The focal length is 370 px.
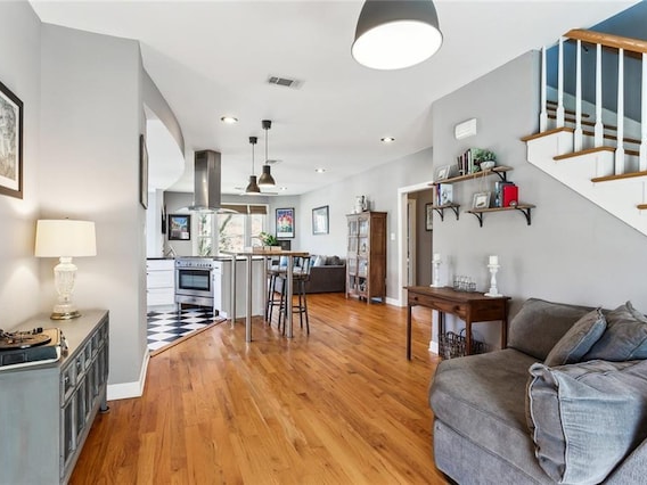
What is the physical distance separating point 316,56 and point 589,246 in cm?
244

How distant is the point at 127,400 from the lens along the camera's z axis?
8.75 feet

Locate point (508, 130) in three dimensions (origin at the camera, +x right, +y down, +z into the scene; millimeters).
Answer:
(1535, -931, 3116)

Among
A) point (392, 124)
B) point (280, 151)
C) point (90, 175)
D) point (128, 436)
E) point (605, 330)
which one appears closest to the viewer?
point (605, 330)

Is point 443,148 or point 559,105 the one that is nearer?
point 559,105

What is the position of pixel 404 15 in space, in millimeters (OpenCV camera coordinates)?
(318, -889, 1459)

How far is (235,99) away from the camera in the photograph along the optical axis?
3.85 meters

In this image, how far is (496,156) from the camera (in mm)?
3224

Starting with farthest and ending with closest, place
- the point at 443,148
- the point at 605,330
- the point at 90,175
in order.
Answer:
the point at 443,148 → the point at 90,175 → the point at 605,330

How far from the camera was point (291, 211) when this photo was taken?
1143 cm

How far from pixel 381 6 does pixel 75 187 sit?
7.61 ft

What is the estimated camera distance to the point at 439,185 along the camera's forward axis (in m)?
3.77

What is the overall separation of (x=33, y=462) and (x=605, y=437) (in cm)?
209

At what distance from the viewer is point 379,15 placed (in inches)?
58.8

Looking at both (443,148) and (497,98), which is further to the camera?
(443,148)

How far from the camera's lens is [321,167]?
745 centimetres

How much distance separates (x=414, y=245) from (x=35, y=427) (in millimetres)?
6953

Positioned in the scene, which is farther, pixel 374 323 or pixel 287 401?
pixel 374 323

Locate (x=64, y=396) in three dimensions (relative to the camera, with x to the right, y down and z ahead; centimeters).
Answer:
(-108, 64, 152)

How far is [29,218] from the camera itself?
2297 mm

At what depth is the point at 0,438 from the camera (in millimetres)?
1369

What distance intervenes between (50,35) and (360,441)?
3354 mm

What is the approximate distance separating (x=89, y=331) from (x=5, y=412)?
63 centimetres
